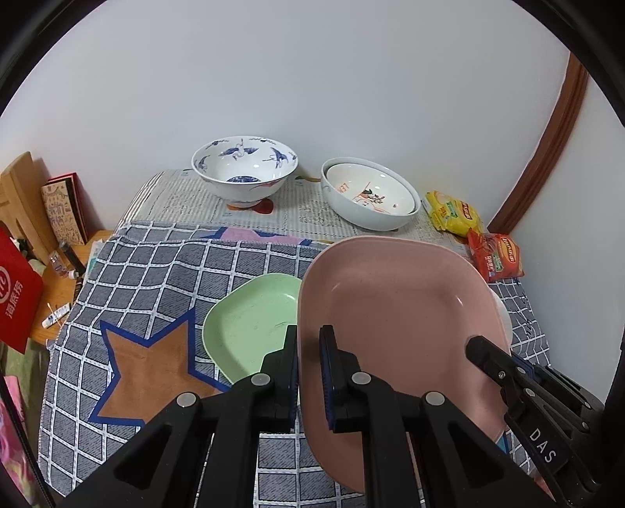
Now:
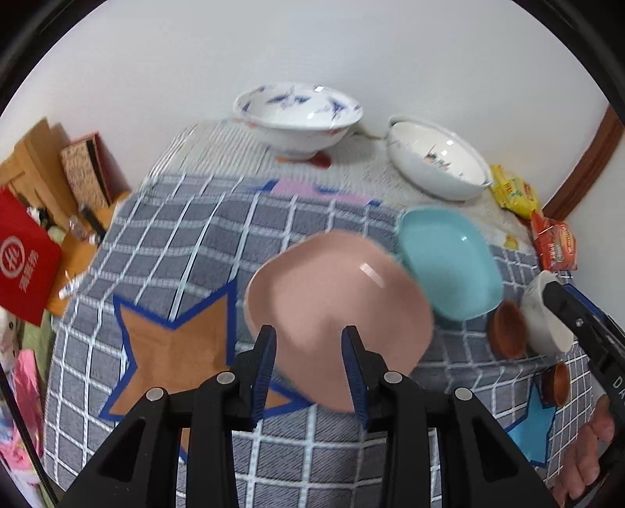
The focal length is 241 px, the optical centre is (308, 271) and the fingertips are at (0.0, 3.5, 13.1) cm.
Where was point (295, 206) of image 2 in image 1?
[239, 249]
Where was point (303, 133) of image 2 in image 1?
[246, 186]
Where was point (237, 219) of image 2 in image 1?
[194, 262]
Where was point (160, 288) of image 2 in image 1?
[137, 314]
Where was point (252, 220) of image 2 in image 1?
[206, 262]
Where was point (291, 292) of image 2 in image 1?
[240, 317]
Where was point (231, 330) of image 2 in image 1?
[191, 346]
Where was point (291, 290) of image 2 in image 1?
[240, 316]
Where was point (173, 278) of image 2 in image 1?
[147, 307]
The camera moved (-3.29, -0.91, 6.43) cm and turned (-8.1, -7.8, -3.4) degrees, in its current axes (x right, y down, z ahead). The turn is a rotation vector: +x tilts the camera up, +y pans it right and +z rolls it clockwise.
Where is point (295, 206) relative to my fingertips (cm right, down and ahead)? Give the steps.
Match in image 1: (239, 249)
Lens distortion: too large to triangulate
Depth by eye ≈ 25.9 cm
Right of the camera ≈ -1.4 cm
Down from the camera ≈ -7.2 cm
Offset = (right, down, depth) − fingertips = (-1.4, -7.2, 25.9) − (0.0, 3.5, 13.1) = (-1.4, -10.7, 12.8) cm
Is that point where the fingertips would close? no
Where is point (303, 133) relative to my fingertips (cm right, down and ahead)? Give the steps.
Match in image 1: (246, 186)
Lens distortion: too large to triangulate
Depth by eye ≈ 24.9 cm
Right of the camera ≈ -0.6 cm
Down from the camera ≈ -16.2 cm
Offset = (right, down, depth) − fingertips = (-0.6, -16.2, 24.9) − (0.0, 3.5, 13.1) = (-0.6, -19.7, 11.8) cm
Is that point where the fingertips would close? no
